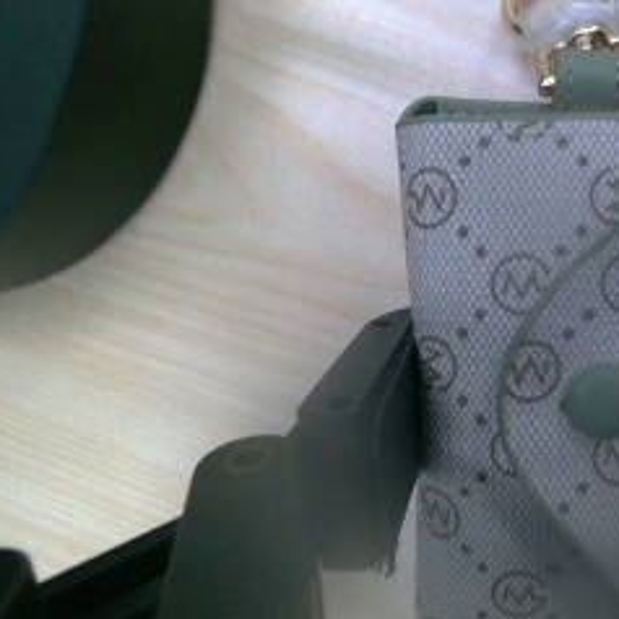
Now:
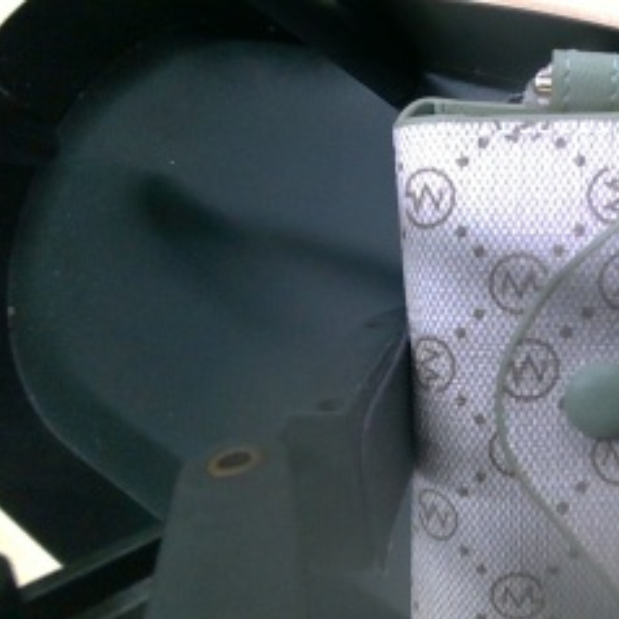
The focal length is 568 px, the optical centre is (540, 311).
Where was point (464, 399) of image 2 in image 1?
moved
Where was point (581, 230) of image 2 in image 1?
moved
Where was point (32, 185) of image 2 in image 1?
out of view
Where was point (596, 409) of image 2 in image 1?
moved
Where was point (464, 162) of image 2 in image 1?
moved
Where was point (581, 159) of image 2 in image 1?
moved
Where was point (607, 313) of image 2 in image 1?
moved
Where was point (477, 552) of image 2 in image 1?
moved
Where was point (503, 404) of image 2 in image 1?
moved
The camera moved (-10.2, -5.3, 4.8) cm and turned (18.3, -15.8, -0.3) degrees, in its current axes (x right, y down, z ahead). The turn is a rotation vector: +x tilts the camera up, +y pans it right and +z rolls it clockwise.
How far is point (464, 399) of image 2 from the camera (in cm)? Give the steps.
Same point in image 1: it moved, so can't triangulate
Depth by eye ~ 8.0 cm
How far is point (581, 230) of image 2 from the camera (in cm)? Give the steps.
Same point in image 1: it moved, so can't triangulate
Depth by eye ~ 7.5 cm
